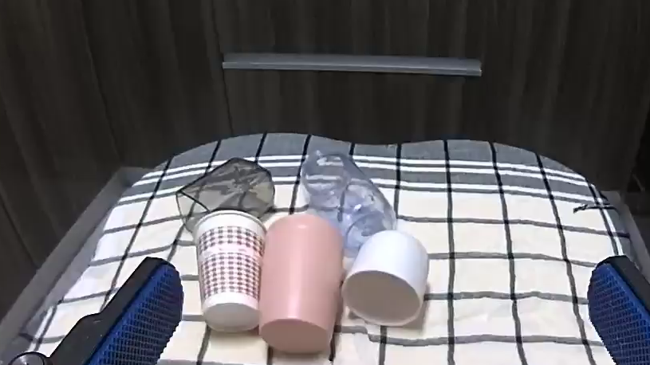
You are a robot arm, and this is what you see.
**Based on the image, is the white cup at [384, 287] less than 1.2 inches across? (yes/no)**
no

**Is the pink cup at [304, 247] less wide than 5 inches? (yes/no)**
yes

**Express, in the camera's frame, the shift needed to bring the pink cup at [304, 247] to the location of the white cup at [384, 287]: left/right, up/down, forward/back. Measure in inches. Positive means left and down and forward.**
[-2.6, 1.1, -0.7]

